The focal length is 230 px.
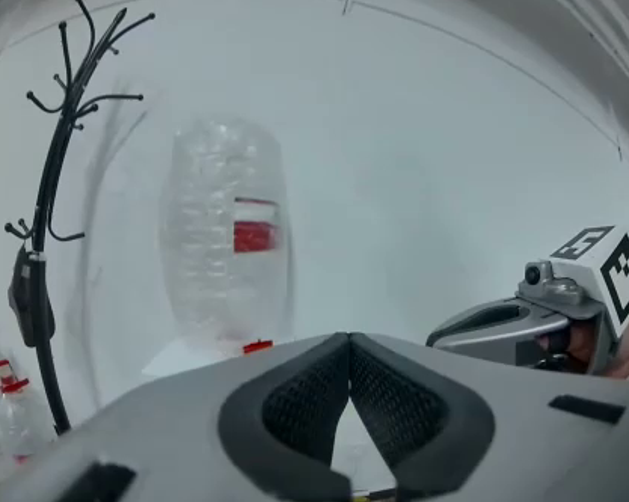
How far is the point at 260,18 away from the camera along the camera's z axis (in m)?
0.63

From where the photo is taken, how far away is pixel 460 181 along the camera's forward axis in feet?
2.30

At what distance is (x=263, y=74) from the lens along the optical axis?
65.0cm

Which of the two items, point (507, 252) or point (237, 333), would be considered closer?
point (237, 333)

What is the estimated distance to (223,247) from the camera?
419mm

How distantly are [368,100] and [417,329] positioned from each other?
813 millimetres

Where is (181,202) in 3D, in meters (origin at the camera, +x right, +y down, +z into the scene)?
(-0.251, -0.085, 0.400)

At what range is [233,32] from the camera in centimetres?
63.2

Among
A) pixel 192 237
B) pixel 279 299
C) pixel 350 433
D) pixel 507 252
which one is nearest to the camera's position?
pixel 192 237

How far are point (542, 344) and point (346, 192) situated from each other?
2.072 ft

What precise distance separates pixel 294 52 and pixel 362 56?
0.844 feet

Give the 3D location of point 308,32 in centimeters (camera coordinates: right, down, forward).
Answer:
(-5.2, -82.9, 64.5)

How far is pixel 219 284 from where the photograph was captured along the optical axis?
16.95 inches

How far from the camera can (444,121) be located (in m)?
0.69

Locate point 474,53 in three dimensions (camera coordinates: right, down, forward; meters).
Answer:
(0.735, -0.928, 0.671)

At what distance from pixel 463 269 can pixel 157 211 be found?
1.05 metres

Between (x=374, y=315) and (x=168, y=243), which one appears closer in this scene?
(x=168, y=243)

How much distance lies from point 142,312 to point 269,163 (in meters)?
0.64

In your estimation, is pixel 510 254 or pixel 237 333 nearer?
pixel 237 333

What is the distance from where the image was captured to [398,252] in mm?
697

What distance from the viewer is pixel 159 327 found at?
2.194ft

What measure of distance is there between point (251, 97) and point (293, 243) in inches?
20.03

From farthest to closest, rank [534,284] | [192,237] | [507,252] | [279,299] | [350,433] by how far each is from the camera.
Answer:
[507,252], [350,433], [279,299], [192,237], [534,284]
